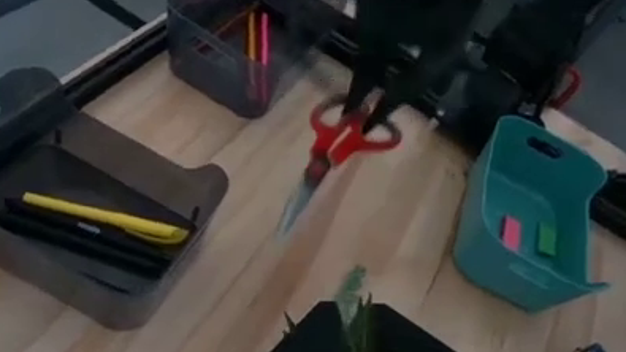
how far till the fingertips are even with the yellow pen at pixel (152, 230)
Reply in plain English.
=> Along where the gripper points, the separation between its tips and the yellow pen at pixel (152, 230) is 31.6 centimeters.
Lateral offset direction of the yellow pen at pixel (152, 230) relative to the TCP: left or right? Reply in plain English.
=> Compared with the jaws, the yellow pen at pixel (152, 230) is off to the left.
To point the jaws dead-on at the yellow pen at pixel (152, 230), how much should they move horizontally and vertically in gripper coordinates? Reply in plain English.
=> The sideways and vertical offset from the gripper's axis to the yellow pen at pixel (152, 230) is 14.7 centimeters left and 8.4 centimeters down.
